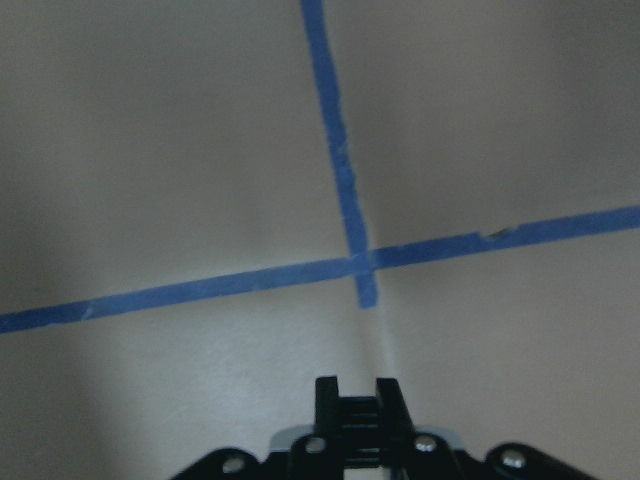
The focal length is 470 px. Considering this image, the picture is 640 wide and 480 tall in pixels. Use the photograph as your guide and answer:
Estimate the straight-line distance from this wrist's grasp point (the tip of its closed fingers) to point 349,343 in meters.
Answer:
0.062

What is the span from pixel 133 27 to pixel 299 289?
0.141 m

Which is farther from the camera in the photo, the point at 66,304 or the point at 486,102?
the point at 66,304

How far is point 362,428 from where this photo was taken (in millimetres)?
130

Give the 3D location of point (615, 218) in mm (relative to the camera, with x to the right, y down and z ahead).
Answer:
(127, -9, 202)

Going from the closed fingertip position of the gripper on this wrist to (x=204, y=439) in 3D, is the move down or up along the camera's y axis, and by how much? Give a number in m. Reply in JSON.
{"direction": "down", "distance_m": 0.044}

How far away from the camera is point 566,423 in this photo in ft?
0.714

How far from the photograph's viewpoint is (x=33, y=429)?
24.7cm

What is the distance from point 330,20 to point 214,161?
80 millimetres

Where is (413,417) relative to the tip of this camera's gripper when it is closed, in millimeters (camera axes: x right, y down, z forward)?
(32, 28, 65)

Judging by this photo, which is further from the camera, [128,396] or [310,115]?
[128,396]

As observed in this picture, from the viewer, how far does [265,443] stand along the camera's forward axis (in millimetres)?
234

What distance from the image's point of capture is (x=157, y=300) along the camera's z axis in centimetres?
22.8

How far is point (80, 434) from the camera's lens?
245mm

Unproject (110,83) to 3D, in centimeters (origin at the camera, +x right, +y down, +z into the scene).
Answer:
(-9.7, -7.2, 21.4)

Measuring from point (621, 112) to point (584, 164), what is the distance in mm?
25

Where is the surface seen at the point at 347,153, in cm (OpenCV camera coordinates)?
(1.1, -3.9, 20.8)

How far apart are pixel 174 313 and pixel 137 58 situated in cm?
12.0

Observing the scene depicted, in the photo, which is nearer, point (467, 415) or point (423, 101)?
point (423, 101)

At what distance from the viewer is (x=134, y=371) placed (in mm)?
236

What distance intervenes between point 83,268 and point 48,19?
0.383 ft

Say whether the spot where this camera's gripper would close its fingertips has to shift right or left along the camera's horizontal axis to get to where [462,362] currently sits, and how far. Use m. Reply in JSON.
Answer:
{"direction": "right", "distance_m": 0.054}

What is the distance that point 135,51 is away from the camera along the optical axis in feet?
0.690

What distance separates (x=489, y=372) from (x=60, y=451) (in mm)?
226

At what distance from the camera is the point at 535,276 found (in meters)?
0.209
